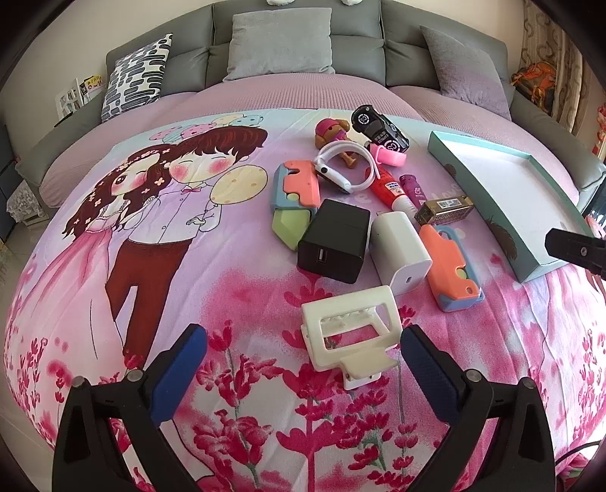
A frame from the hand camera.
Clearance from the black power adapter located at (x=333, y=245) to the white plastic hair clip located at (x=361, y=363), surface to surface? 20 mm.
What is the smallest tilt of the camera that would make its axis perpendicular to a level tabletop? 40°.
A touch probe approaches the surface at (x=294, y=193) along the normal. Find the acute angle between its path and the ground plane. 81°.
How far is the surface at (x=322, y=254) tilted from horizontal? 84°.
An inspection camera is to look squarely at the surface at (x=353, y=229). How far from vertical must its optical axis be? 5°.
